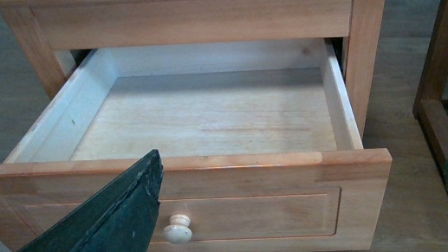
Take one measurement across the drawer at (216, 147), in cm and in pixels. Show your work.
Physical size ≈ 34.4 cm
Endpoints: (10, 155), (361, 143)
Size in pixels = √((361 - 10)² + (155 - 143)²) = 351 px
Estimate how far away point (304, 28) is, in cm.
41.4
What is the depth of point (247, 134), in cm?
44.9
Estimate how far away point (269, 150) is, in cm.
42.6
